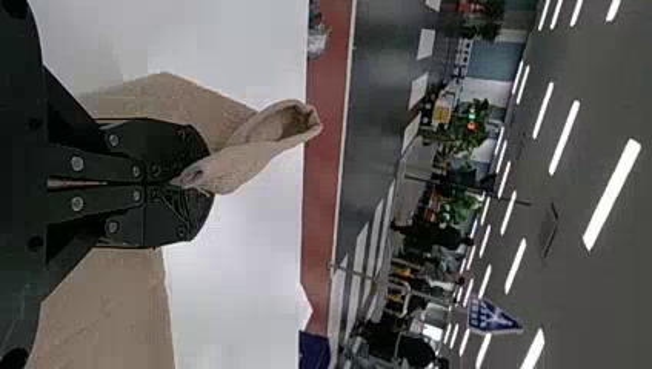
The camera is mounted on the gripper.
Input: I want to know how far point column 549, row 216 is from the camera. (in meters) Number only.
Output: 5.21
Input: Point column 377, row 192 is how far from the camera? (in meters) Number only.
Output: 5.14
Input: Judging from the image, how far is point column 646, row 246 from point column 377, row 340? (in meters) Number only.
Output: 6.43
Input: Now find how far point column 483, row 40 is from point column 377, row 192. (in meters) Number only.
Output: 8.94
Input: In this image, which is closer: point column 469, row 352 or point column 646, row 246?
Output: point column 646, row 246
Input: Distance from camera: which is greater, point column 428, row 119 or point column 483, row 40?
Output: point column 483, row 40
